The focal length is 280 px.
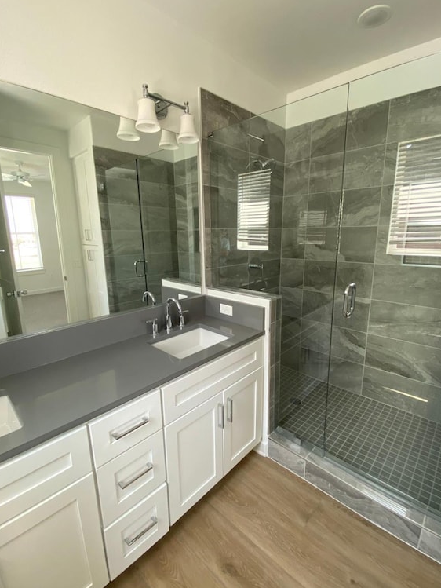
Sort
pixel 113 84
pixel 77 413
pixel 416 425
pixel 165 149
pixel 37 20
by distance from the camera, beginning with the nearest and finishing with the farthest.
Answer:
pixel 77 413, pixel 37 20, pixel 113 84, pixel 165 149, pixel 416 425

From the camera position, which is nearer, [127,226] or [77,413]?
[77,413]

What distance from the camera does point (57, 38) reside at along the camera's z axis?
124 cm

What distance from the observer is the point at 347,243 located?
2406mm

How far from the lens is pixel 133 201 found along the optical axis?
1.67 meters

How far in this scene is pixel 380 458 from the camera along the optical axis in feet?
5.94

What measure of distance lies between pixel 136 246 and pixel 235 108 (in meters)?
1.37

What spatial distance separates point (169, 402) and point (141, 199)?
1.21 meters

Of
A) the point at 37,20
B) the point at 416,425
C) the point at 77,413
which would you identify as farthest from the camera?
the point at 416,425

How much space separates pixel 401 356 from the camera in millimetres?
2314

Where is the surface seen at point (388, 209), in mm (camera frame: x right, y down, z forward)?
(1337, -679, 2192)

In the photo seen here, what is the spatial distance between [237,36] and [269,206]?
1249 millimetres

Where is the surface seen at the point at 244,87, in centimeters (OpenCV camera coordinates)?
(19, -164, 217)

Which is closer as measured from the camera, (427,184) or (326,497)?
(326,497)

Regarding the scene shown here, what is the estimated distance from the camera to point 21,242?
4.20 feet

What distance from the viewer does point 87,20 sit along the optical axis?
4.33 ft

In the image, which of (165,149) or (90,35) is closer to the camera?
(90,35)

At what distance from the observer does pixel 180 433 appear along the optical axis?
133 centimetres

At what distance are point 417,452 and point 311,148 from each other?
253cm

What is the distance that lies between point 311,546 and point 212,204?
211cm

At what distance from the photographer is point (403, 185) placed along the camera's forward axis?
212 cm

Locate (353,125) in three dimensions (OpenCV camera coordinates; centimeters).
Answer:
(108, -137, 222)

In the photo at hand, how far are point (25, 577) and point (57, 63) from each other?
2.02 m
